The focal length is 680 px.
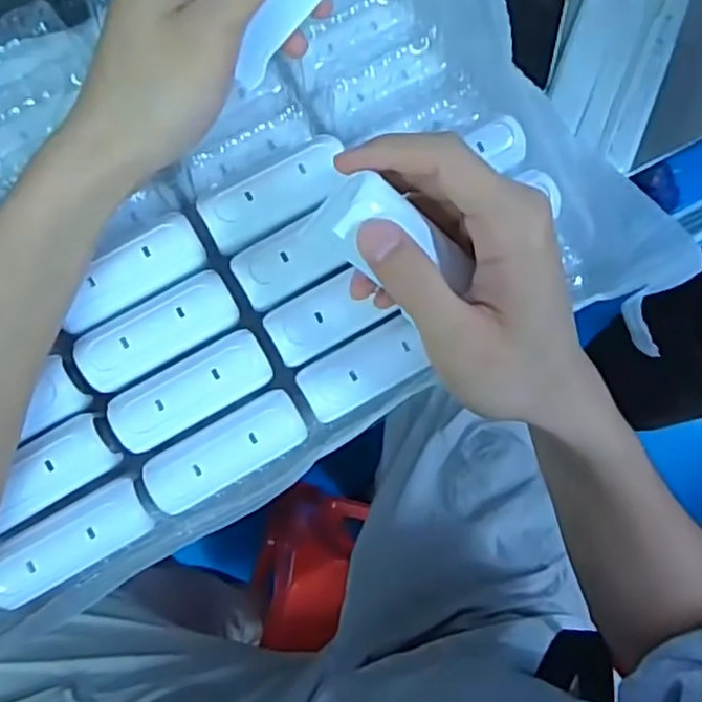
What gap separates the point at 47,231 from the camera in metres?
0.266

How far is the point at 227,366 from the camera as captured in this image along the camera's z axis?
31.3cm

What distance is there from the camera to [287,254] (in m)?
0.318

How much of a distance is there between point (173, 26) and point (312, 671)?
1.711 ft

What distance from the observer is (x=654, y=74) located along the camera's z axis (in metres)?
0.458

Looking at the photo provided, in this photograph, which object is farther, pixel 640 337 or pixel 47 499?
pixel 640 337

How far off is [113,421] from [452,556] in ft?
1.298

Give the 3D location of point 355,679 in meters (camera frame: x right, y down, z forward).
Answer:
(0.004, 0.257, 0.529)

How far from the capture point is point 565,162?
376mm

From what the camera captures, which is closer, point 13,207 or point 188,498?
point 13,207

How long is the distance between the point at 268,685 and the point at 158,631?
0.118 m

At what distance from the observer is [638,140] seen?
44.8 centimetres

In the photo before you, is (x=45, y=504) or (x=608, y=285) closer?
(x=45, y=504)

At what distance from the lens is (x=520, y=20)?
64.5 centimetres

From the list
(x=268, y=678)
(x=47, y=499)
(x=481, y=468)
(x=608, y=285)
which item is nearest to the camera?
(x=47, y=499)

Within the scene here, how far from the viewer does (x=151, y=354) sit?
1.025 feet

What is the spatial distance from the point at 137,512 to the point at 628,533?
0.247 metres

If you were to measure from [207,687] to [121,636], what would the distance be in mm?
93

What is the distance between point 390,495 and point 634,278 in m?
0.395

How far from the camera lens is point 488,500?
640mm

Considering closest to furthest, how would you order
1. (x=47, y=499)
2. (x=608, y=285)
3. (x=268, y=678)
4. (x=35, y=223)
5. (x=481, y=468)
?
(x=35, y=223) < (x=47, y=499) < (x=608, y=285) < (x=268, y=678) < (x=481, y=468)

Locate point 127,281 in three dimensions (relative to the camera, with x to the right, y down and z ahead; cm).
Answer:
(-10.4, -3.2, 31.4)

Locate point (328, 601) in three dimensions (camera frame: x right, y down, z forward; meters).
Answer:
(-0.022, 0.246, 0.663)
